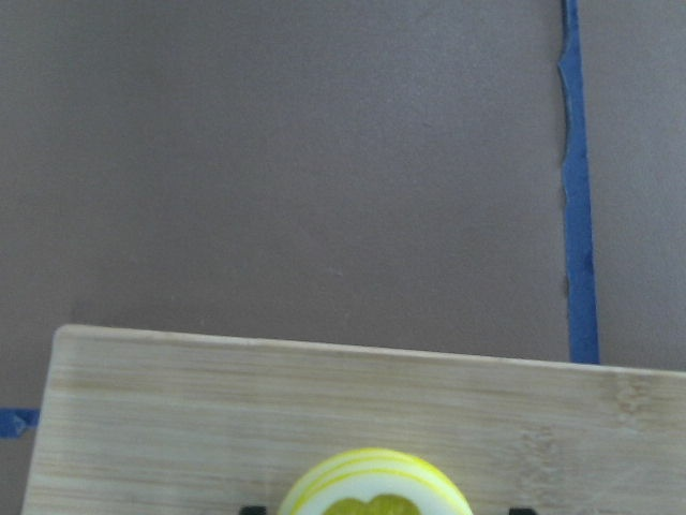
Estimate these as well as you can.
Measured in 3D, the distance from the spot at (x=522, y=348) to the spot at (x=557, y=273) is 1.2 inches.
The image puts the spot at (x=385, y=460) at a depth of 5.5 inches.
The spot at (x=152, y=396) has a depth from the camera of 6.2 inches.
Of the pair the spot at (x=661, y=207) and the spot at (x=189, y=420), the one farther out is the spot at (x=661, y=207).
The estimated distance from the spot at (x=189, y=420) to the spot at (x=152, y=396) is 0.6 inches.
The distance between the lens and the spot at (x=522, y=348) is 6.9 inches.
